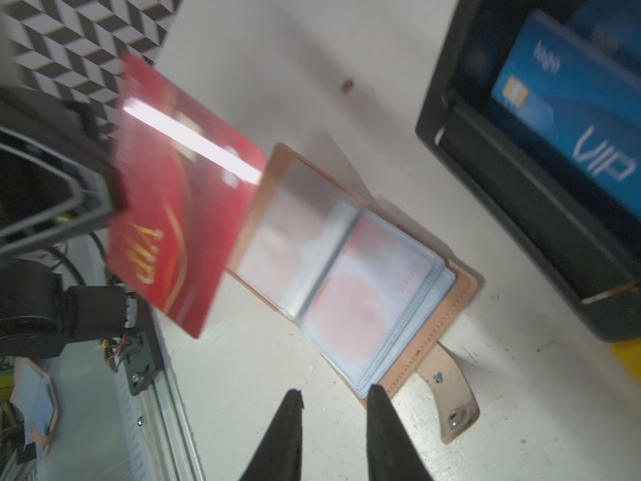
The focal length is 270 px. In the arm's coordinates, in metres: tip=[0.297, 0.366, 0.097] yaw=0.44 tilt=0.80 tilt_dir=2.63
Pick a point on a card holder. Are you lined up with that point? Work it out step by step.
Card holder: pixel (464, 292)
Where the gripper would land if it went straight down: (382, 359)
Gap right in the image ≈ 0.047 m
Gap up in the image ≈ 0.038 m
Image right, in the arm's axes = (cos(yaw), sin(yaw)) = (cos(0.44), sin(0.44)) = (0.905, 0.426)
Image up, in the arm's axes = (-sin(yaw), cos(yaw)) = (-0.426, 0.905)
Move = gap right × image right + gap up × image up = 0.047 × (0.905, 0.426) + 0.038 × (-0.426, 0.905) = (0.026, 0.054) m
Target = tip + move = (0.297, 0.366) + (0.026, 0.054) = (0.323, 0.420) m
Length of the move = √(0.026² + 0.054²) = 0.060 m
Lined up (within 0.02 m)? 0.060 ≥ 0.02, so no
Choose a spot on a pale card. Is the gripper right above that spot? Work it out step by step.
Pale card: pixel (354, 316)
Where the gripper would land if it went straight down: (382, 359)
Gap right in the image ≈ -0.017 m
Gap up in the image ≈ 0.022 m
Image right, in the arm's axes = (cos(yaw), sin(yaw)) = (cos(0.44), sin(0.44)) = (0.905, 0.426)
Image up, in the arm's axes = (-sin(yaw), cos(yaw)) = (-0.426, 0.905)
Move = gap right × image right + gap up × image up = -0.017 × (0.905, 0.426) + 0.022 × (-0.426, 0.905) = (-0.025, 0.013) m
Target = tip + move = (0.297, 0.366) + (-0.025, 0.013) = (0.272, 0.379) m
Length of the move = √((-0.025)² + 0.013²) = 0.028 m
Lined up (within 0.02 m)? 0.028 ≥ 0.02, so no
